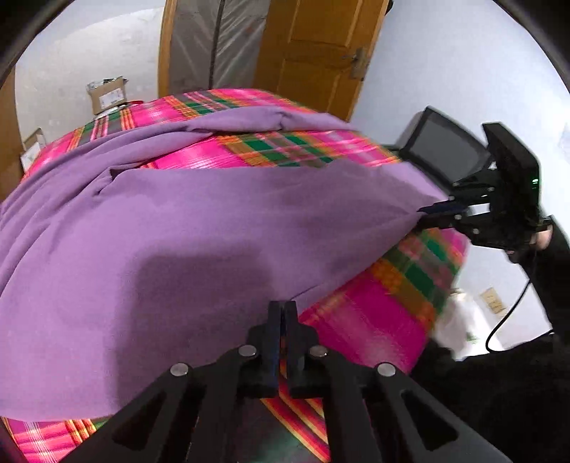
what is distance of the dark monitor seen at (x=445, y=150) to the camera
The dark monitor seen at (x=445, y=150) sits about 0.776 metres away.
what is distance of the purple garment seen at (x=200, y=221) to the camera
The purple garment seen at (x=200, y=221) sits about 0.174 metres away.
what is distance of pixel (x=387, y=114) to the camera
Pixel (x=387, y=114) sits about 0.959 metres away.
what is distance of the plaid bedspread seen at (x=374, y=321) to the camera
The plaid bedspread seen at (x=374, y=321) sits about 0.149 metres away.
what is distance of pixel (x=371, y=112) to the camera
Pixel (x=371, y=112) sits about 1.019 metres away.
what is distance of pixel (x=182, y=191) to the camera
Pixel (x=182, y=191) sits about 0.193 metres away.
